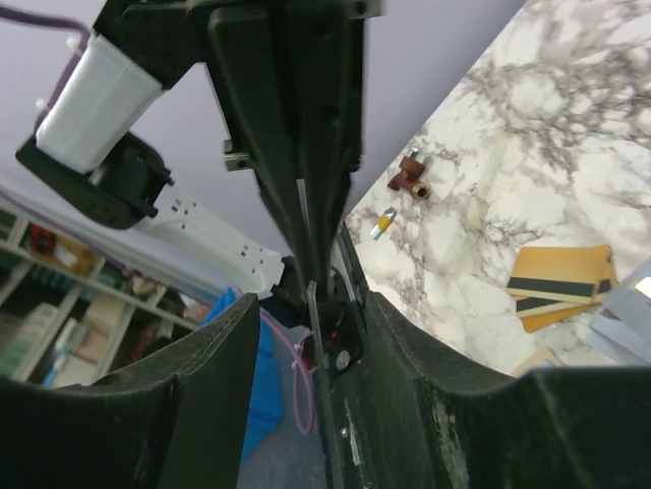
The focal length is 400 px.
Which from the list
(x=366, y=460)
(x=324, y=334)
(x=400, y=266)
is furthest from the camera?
(x=324, y=334)

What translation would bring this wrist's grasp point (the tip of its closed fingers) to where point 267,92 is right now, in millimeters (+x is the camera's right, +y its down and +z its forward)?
(-19, -81, 11)

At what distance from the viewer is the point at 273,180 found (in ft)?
0.566

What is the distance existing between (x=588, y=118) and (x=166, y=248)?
738mm

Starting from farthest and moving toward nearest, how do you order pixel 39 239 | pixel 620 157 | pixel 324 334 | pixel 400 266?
1. pixel 39 239
2. pixel 324 334
3. pixel 400 266
4. pixel 620 157

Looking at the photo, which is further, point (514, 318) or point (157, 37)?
point (514, 318)

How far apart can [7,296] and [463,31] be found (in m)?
2.600

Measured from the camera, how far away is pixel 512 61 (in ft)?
1.986

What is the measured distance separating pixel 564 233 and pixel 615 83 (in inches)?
7.31

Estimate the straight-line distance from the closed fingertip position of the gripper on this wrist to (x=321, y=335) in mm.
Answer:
499

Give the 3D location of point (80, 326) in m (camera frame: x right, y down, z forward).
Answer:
(-1.479, 0.477, 2.363)

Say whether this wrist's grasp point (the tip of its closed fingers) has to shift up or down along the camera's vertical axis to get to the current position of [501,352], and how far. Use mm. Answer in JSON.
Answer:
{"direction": "down", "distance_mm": 83}

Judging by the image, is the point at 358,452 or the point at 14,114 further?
the point at 14,114

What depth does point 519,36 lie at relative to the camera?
624mm

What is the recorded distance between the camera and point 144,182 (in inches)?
17.15

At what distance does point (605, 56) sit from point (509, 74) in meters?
0.152

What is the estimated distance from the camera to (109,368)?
2.300 m

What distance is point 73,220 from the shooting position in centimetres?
74.8

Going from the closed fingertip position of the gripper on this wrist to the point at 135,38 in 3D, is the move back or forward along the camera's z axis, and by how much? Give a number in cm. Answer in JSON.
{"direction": "forward", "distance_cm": 9.6}

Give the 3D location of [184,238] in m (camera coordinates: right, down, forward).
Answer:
(-0.172, -0.009, 0.477)

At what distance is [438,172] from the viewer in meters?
0.623

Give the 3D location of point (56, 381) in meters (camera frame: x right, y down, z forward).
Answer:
(-1.456, 0.721, 2.113)

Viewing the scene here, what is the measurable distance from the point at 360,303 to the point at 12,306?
7.840ft

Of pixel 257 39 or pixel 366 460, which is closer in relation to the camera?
pixel 257 39

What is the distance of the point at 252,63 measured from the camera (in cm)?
15.3

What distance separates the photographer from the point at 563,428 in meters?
0.031

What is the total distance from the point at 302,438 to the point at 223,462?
0.534 metres
